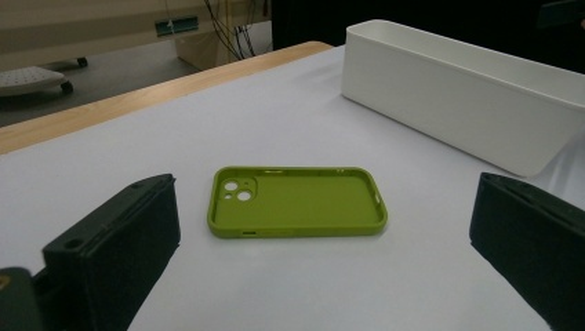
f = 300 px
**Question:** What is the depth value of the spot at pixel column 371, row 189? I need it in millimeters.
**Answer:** 288 mm

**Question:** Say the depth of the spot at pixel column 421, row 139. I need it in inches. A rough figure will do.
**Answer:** 15 in

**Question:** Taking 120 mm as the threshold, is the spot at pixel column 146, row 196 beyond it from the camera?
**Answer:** Nope

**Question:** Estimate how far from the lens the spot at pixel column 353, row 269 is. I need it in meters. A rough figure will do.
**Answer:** 0.23 m

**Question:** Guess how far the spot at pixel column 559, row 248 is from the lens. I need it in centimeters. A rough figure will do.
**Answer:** 6 cm

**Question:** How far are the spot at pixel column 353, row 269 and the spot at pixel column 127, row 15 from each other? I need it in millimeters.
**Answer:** 1425 mm

